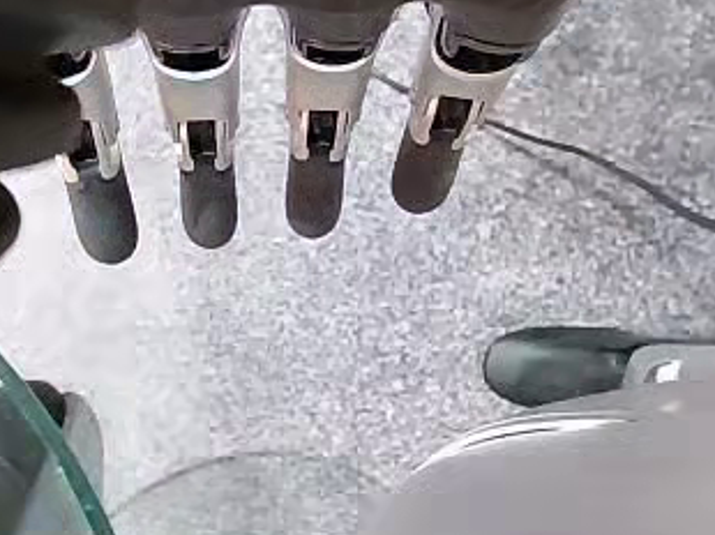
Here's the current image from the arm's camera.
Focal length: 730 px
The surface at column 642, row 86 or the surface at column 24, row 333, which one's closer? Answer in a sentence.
The closer one is the surface at column 642, row 86.
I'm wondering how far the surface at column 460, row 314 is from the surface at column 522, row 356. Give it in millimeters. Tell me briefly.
Straight line: 70 mm.
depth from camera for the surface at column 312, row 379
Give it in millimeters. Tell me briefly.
Roughly 692 mm.
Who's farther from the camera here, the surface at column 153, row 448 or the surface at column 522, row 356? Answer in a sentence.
The farther one is the surface at column 153, row 448.
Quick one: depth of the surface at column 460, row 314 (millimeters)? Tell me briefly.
About 661 mm from the camera.
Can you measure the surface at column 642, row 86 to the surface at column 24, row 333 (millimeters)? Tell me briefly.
Around 661 mm, point to point.
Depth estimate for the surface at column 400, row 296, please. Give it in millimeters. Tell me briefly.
Somewhere near 676 mm.
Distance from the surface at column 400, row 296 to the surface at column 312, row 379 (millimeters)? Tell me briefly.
About 114 mm apart.
